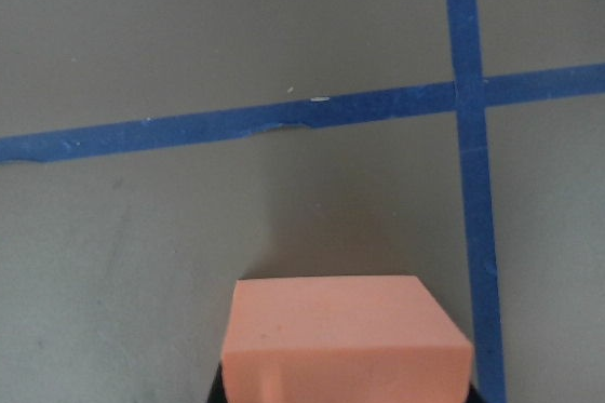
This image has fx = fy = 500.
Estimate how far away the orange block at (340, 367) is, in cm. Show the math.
True size ≈ 5.9 cm
Edge pixels: (223, 367), (471, 367)
Size in the image = 471 − 223 = 248 px
Distance = focal length × true size ÷ size in the image = 500 × 5.9 ÷ 248 = 11.9 cm
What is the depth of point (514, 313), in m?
0.180
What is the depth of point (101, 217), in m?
0.170
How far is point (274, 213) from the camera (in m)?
0.172
